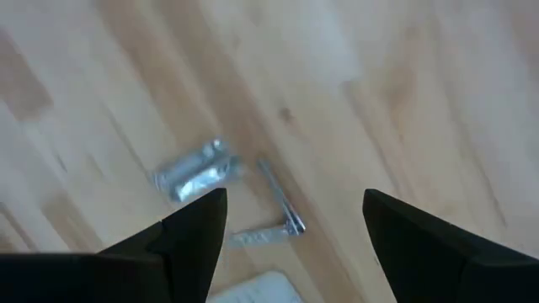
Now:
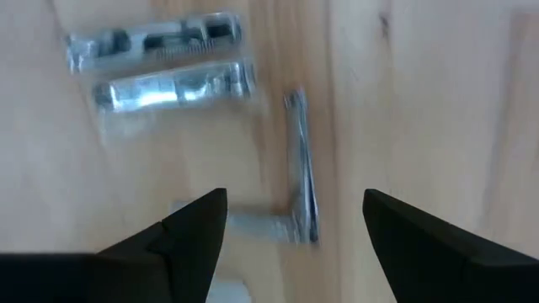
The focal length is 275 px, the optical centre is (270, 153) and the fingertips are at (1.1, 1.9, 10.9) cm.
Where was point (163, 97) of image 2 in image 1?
[201, 185]
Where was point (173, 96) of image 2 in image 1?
[205, 182]
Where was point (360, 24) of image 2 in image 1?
[273, 119]
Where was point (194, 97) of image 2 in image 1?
[214, 180]
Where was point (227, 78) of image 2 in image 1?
[226, 166]
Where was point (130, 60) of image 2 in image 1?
[180, 173]
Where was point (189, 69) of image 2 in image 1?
[207, 168]
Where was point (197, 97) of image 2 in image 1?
[216, 179]
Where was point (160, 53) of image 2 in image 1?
[192, 167]
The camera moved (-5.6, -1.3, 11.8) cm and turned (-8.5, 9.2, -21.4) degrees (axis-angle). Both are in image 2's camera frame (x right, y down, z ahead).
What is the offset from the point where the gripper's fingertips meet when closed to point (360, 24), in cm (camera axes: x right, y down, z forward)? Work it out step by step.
Same point in image 1: (273, 119)
Lens distortion: small
Corrected for the turn = (273, 119) rotated by (8.5, -9.2, 21.4) degrees = (249, 72)
Disparity in x = 249 - 360 = -111 px
Pixels from centre = 249 - 270 = -21 px
Depth = (focal length · move right - pixels from centre · move ahead) / disparity = (275 · (-5.6) - (-21) · 11.8) / (-111) = (-1540 - (-247.8)) / (-111) = -1292.2 / (-111) = 11.6 cm
Right of the camera = (x - centre x) · depth / focal length = (360 - 270) · 11.6 / 275 = 3.8 cm
Down from the camera = (y - centre y) · depth / focal length = (24 - 153) · 11.6 / 275 = -5.4 cm
Offset = (right, down, depth) - fingertips = (3.8, -5.4, 11.6) - (1.1, 1.9, 10.9) = (2.7, -7.3, 0.7) cm
Between the fingers? no
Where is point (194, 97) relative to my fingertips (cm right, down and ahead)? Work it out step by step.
Same point in image 1: (214, 180)
Lens distortion: small
Corrected for the turn = (214, 180) rotated by (8.5, -9.2, 21.4) degrees = (168, 108)
Disparity in x = 168 - 194 = -26 px
Pixels from centre = 168 - 270 = -102 px
Depth = (focal length · move right - pixels from centre · move ahead) / disparity = (275 · (-5.6) - (-102) · 11.8) / (-26) = (-1540 - (-1203.6)) / (-26) = -336.4 / (-26) = 12.9 cm
Right of the camera = (x - centre x) · depth / focal length = (194 - 270) · 12.9 / 275 = -3.6 cm
Down from the camera = (y - centre y) · depth / focal length = (97 - 153) · 12.9 / 275 = -2.6 cm
Offset = (right, down, depth) - fingertips = (-3.6, -2.6, 12.9) - (1.1, 1.9, 10.9) = (-4.7, -4.5, 2.0) cm
Between the fingers? no
